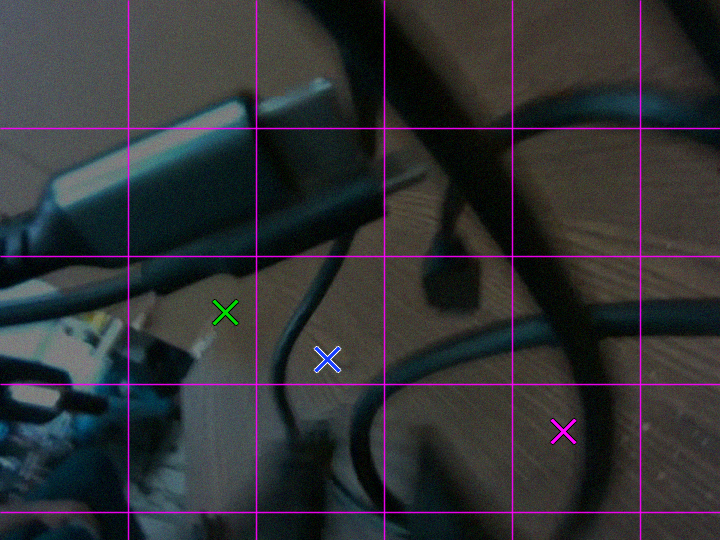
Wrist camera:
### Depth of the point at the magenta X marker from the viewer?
22.6 centimetres

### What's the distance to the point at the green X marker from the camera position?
84.0 centimetres

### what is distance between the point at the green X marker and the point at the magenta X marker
69.4 centimetres

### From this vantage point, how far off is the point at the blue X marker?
45.6 centimetres

